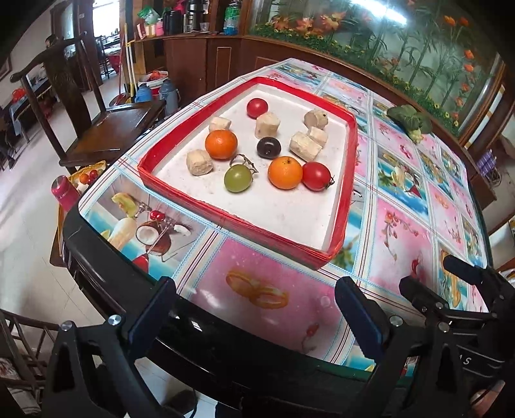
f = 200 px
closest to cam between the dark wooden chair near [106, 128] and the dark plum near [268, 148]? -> The dark plum.
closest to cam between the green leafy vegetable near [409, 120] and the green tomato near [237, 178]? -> The green tomato.
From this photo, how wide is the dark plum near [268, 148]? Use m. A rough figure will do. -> 0.03 m.
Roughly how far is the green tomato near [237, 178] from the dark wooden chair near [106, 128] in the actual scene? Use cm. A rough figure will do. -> 83 cm.
